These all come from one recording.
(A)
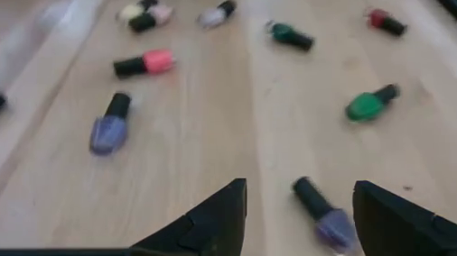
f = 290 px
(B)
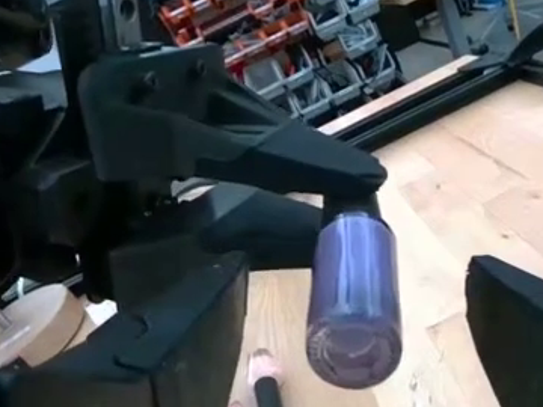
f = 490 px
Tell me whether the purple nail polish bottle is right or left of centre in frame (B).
right
